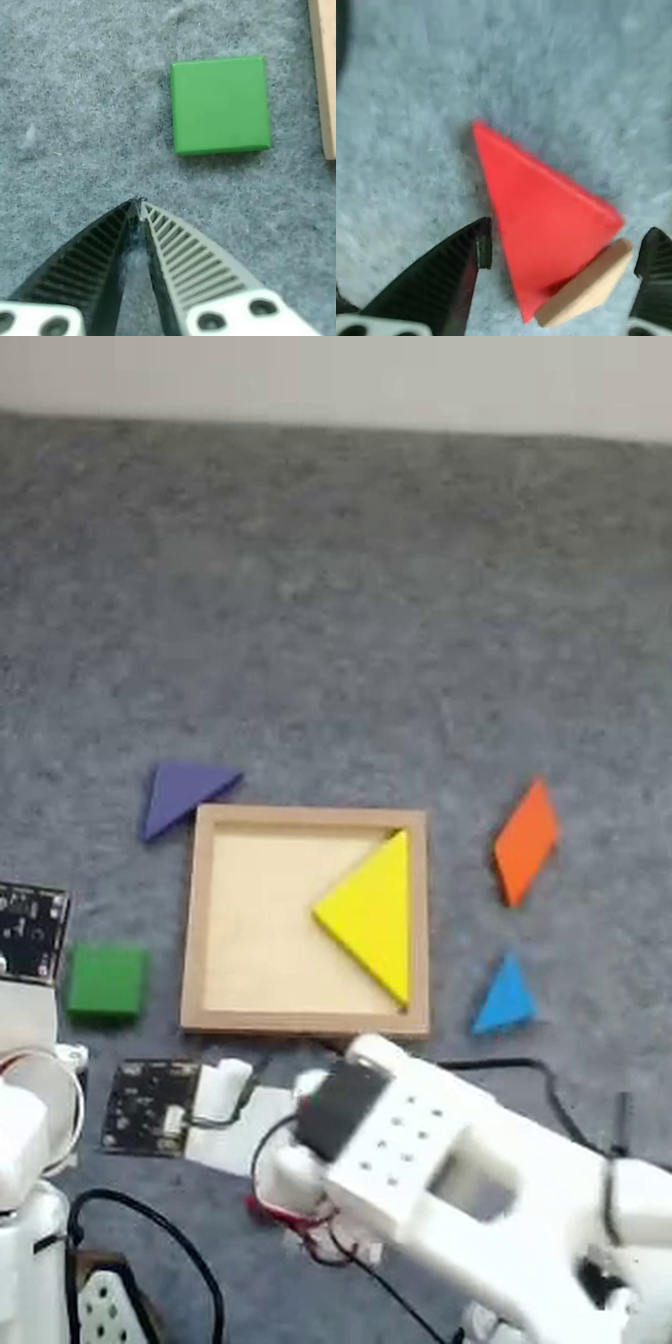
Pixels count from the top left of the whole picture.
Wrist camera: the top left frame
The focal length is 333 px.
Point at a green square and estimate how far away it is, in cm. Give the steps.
Location: (221, 105)
Edge pixels: (172, 108), (267, 103)
Apparent span = sqrt((267 - 172)^2 + (108 - 103)^2) = 95 px
Real span ≈ 3.4 cm
Depth = focal length * real span / apparent span = 333 * 3.4 / 95 = 11.9 cm
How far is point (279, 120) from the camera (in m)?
0.13
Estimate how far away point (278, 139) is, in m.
0.13
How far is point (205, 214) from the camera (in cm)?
12.9
